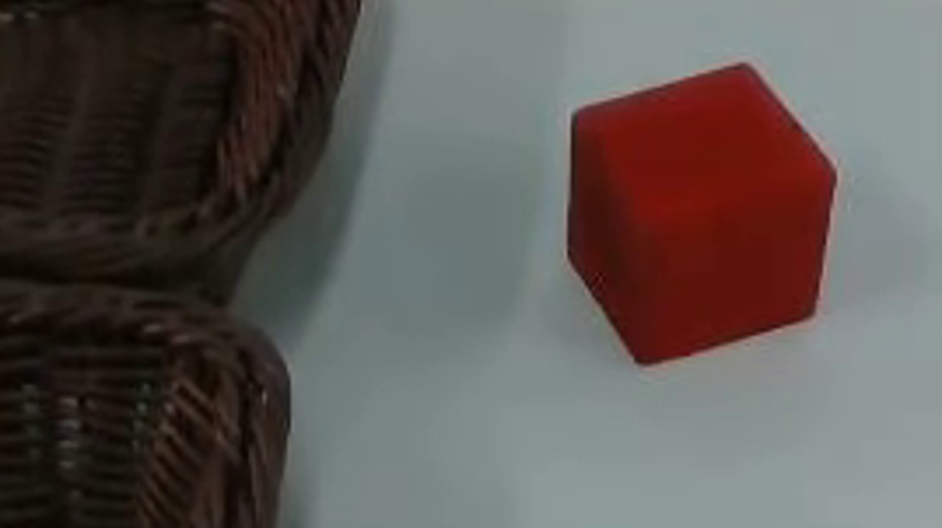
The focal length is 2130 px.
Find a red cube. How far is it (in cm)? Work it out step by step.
Pixel: (698, 183)
Opposite edges: (567, 248), (835, 177)
Span in pixels = sqrt((835 - 567)**2 + (248 - 177)**2) = 277 px
Real span ~ 7.3 cm
Distance from the camera = focal length * real span / span in pixels = 2130 * 7.3 / 277 = 56.1 cm
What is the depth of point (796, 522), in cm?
50.4
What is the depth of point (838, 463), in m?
0.52
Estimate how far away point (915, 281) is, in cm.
55.5
